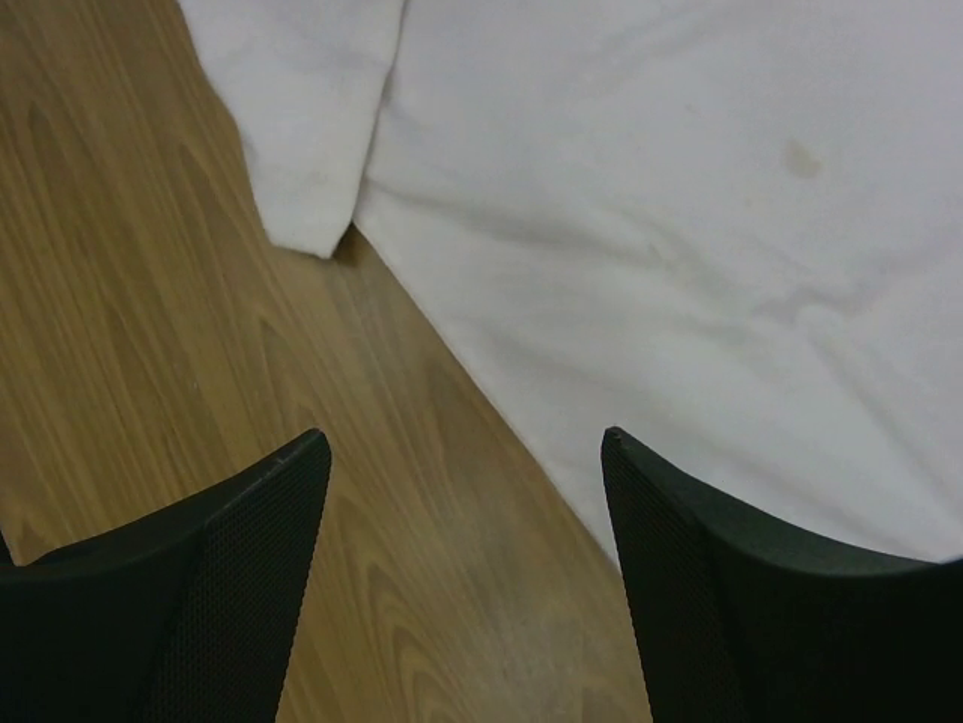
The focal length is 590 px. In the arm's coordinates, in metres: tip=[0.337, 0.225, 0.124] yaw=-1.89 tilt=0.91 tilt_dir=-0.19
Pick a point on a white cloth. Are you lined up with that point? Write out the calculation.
White cloth: pixel (670, 219)
Going straight down, the gripper lands at: (516, 417)
Error right in the picture ≈ 0.066 m
Error up in the picture ≈ 0.082 m
Picture right, in the arm's axes = (cos(yaw), sin(yaw)) = (cos(-1.89), sin(-1.89)) = (-0.314, -0.949)
Picture up, in the arm's axes = (-sin(yaw), cos(yaw)) = (0.949, -0.314)
Move = error right · picture right + error up · picture up = 0.066 · (-0.314, -0.949) + 0.082 · (0.949, -0.314) = (0.057, -0.088) m
Goal = tip + move = (0.337, 0.225) + (0.057, -0.088) = (0.394, 0.137) m
Length of the move = √(0.057² + (-0.088)²) = 0.105 m
Lined up (within 0.02 m)? 0.105 ≥ 0.02, so no
